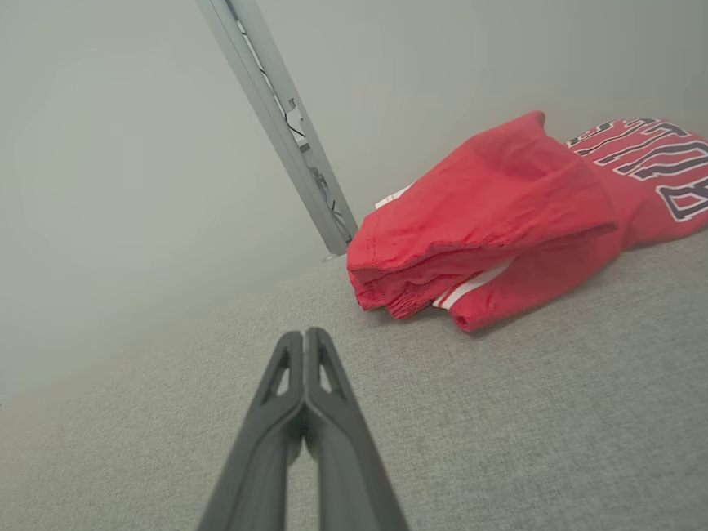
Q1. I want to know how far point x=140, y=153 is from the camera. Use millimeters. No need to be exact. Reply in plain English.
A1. Close to 654 mm.

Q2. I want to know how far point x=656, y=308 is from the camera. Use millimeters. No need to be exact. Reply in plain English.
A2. Close to 220 mm.

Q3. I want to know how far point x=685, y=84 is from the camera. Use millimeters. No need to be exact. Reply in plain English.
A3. Close to 671 mm.

